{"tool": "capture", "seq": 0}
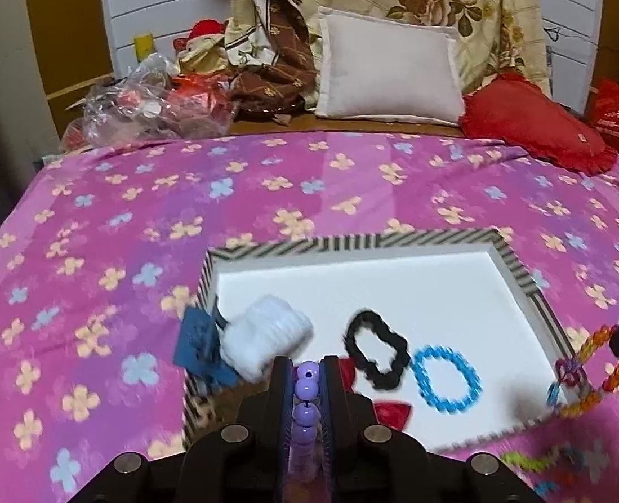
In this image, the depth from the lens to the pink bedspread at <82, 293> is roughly 14 inches.
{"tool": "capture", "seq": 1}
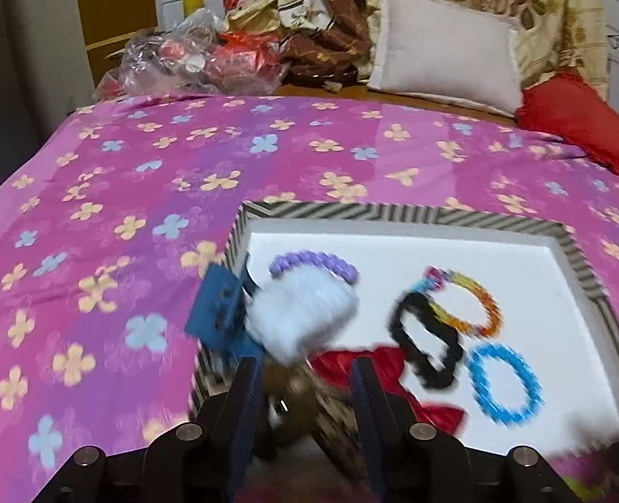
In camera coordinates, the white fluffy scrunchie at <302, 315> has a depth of 8 inches.
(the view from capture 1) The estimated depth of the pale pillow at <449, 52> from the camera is 28 inches.
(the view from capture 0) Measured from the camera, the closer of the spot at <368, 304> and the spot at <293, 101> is the spot at <368, 304>.
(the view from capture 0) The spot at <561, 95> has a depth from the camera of 38 inches.
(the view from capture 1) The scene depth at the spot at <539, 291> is 11 inches.
